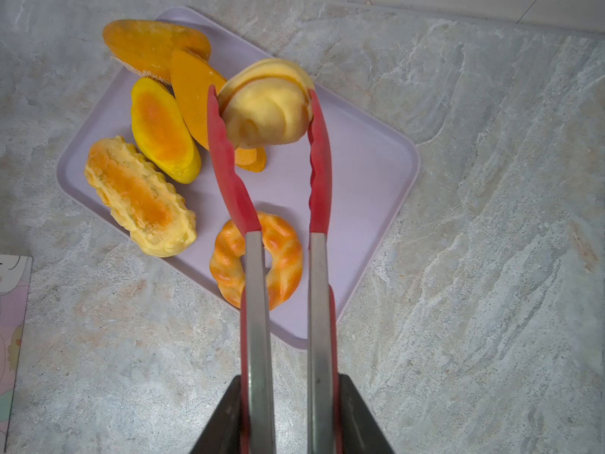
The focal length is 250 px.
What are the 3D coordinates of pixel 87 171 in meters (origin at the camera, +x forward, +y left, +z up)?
(0.270, 0.234, 0.056)

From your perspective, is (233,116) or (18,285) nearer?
(233,116)

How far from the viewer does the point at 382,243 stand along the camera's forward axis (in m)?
0.311

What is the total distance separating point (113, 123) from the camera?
31.9cm

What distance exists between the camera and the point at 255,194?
0.312 meters

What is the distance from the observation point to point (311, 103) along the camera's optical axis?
14.2 centimetres

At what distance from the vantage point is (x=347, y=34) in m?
0.358

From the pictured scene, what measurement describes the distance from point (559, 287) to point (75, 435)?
581mm

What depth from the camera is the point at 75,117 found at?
1.066 ft

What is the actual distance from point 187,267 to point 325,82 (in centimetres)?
27.9

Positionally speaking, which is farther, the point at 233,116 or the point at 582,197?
the point at 582,197

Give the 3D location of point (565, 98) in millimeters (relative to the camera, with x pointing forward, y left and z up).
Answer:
(353, -331, 151)

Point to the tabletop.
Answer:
[491,197]

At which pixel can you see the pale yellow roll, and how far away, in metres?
[267,106], 0.137 metres

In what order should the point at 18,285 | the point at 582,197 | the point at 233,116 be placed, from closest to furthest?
the point at 233,116
the point at 18,285
the point at 582,197

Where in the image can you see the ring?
(282, 259)

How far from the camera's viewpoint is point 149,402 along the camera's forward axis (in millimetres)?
269

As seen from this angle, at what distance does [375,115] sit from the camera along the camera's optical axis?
0.339 metres

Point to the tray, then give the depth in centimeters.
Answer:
(373, 165), 32.4 centimeters

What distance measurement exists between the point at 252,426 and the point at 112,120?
381mm
